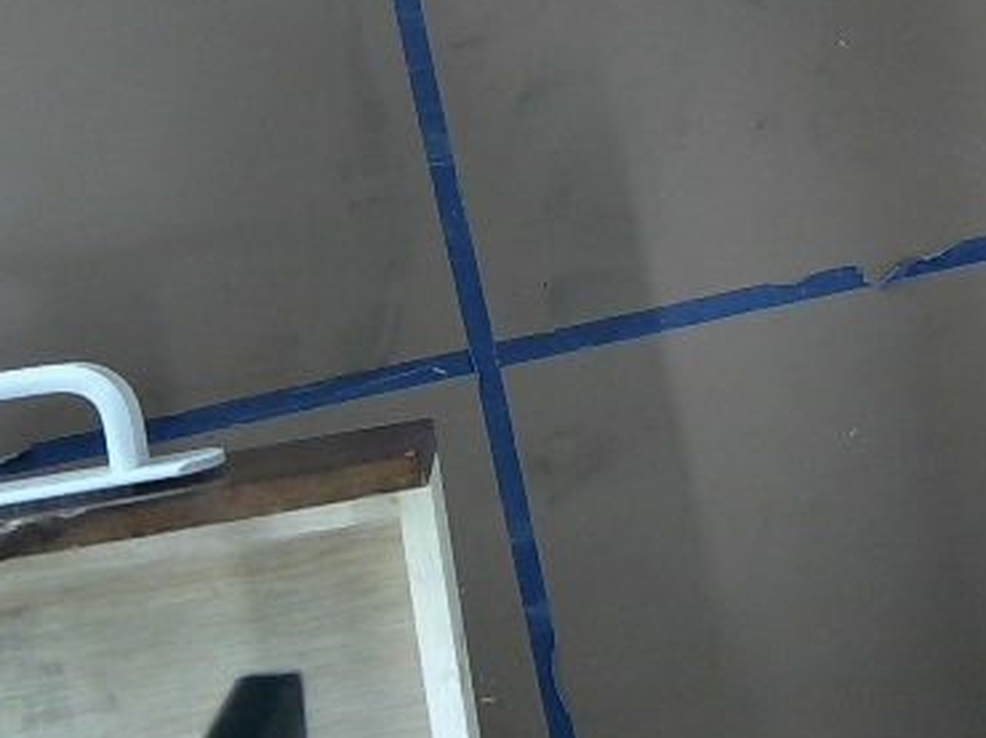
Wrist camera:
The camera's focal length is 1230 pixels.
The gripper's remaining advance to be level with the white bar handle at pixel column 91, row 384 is 6.5 inches.
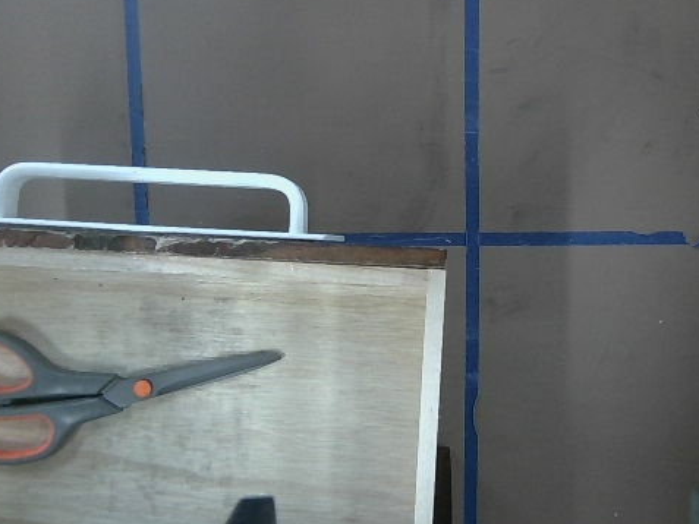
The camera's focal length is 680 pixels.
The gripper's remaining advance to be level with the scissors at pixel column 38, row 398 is 9.0 inches.
